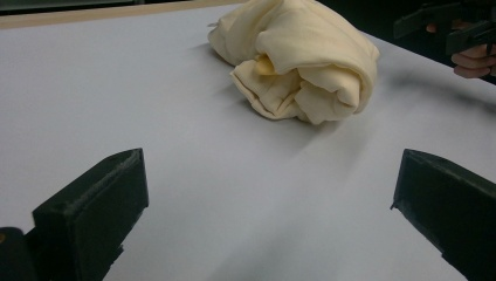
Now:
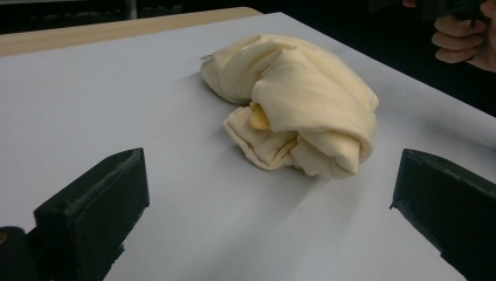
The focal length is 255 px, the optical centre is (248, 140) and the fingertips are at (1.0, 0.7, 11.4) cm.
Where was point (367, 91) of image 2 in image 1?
[367, 42]
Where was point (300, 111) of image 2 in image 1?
[301, 49]
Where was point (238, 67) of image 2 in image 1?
[242, 26]
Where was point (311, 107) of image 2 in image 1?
[312, 44]
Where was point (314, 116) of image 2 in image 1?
[314, 52]
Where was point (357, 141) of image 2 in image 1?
[357, 77]
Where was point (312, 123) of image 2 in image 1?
[313, 58]
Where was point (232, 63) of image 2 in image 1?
[237, 23]
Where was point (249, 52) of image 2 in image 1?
[253, 9]
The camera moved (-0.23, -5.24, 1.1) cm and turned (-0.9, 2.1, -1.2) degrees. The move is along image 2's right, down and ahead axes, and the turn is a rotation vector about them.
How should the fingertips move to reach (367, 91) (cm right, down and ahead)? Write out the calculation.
In image 1: (367, 42)
Lens distortion: small
With the camera's turn undone = (367, 42) rotated by (0.9, -2.1, 1.2) degrees = (359, 41)
Disparity in y = 41 - 91 = -50 px
Pixels from centre = 41 - 140 = -99 px
Depth = (focal length · move down - pixels from centre · move ahead) / disparity = (255 · (-5.24) - (-99) · 1.1) / (-50) = (-1336.2 - (-108.9)) / (-50) = -1227.3 / (-50) = 24.5 cm
Right of the camera = (x - centre x) · depth / focal length = (367 - 248) · 24.5 / 255 = 11.4 cm
Down from the camera = (y - centre y) · depth / focal length = (91 - 140) · 24.5 / 255 = -4.7 cm
From the fingertips = (right, down, depth) - fingertips = (11.4, -4.7, 24.5) - (1.0, 0.7, 11.4) = (10.4, -5.4, 13.1) cm
Would the fingertips close on that exact spot? no
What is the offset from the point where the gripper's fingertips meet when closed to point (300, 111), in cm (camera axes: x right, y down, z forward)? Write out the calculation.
In image 1: (301, 49)
Lens distortion: small
With the camera's turn undone = (301, 49) rotated by (0.9, -2.1, 1.2) degrees = (294, 46)
Disparity in y = 46 - 111 = -65 px
Pixels from centre = 46 - 140 = -94 px
Depth = (focal length · move down - pixels from centre · move ahead) / disparity = (255 · (-5.24) - (-94) · 1.1) / (-65) = (-1336.2 - (-103.4)) / (-65) = -1232.8 / (-65) = 19.0 cm
Right of the camera = (x - centre x) · depth / focal length = (300 - 248) · 19.0 / 255 = 3.9 cm
Down from the camera = (y - centre y) · depth / focal length = (111 - 140) · 19.0 / 255 = -2.2 cm
From the fingertips = (right, down, depth) - fingertips = (3.9, -2.2, 19.0) - (1.0, 0.7, 11.4) = (2.9, -2.9, 7.6) cm
Would the fingertips close on that exact spot? no
